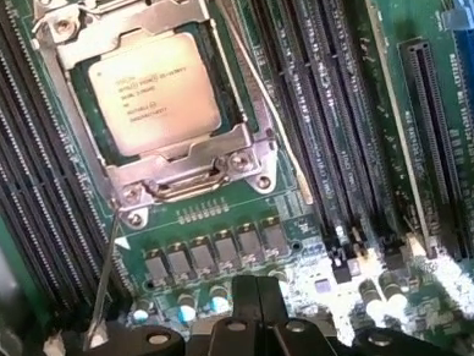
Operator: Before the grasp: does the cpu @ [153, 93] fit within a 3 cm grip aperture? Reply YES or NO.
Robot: NO
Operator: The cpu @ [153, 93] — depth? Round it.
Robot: 0.18 m, roughly.
